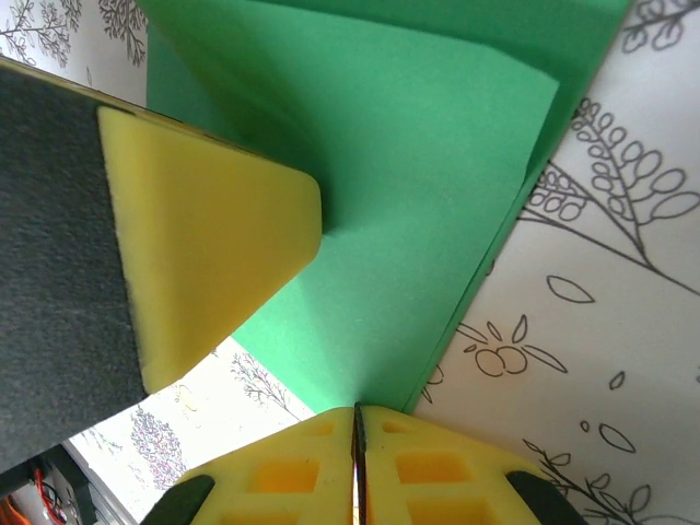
What's the range from the camera to pixel (41, 467) in centimetres? Format: JSON
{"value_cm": 34.1}

Can you tell me whether pixel (368, 406) or the paper @ (438, 164) is closer to the camera? Format: JSON
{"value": "paper @ (438, 164)"}

Need depth of pixel (347, 59) from the camera. (in centimetres) Format: JSON
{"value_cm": 7.0}

